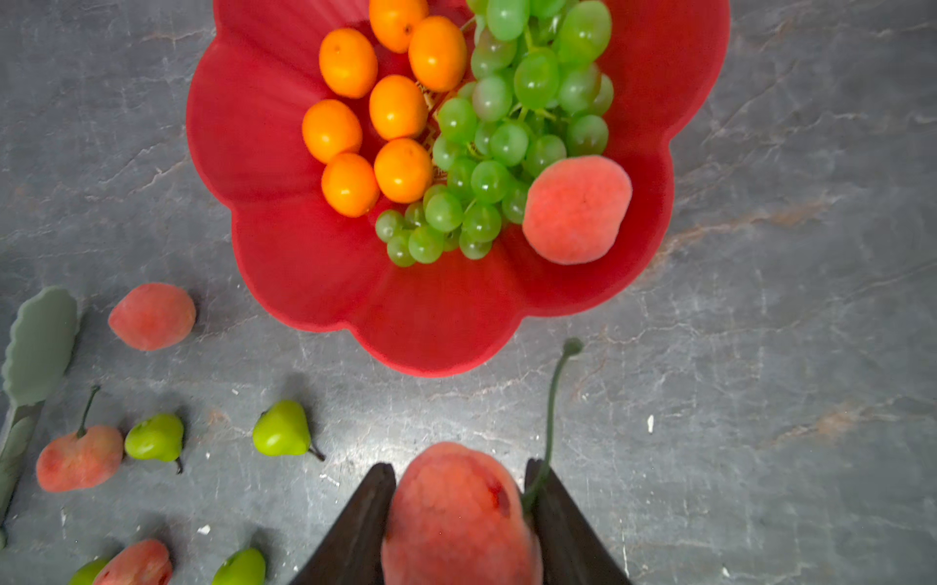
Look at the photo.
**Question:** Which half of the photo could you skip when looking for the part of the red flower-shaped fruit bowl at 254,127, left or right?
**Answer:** right

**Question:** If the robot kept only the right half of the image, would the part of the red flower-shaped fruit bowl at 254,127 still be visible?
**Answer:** no

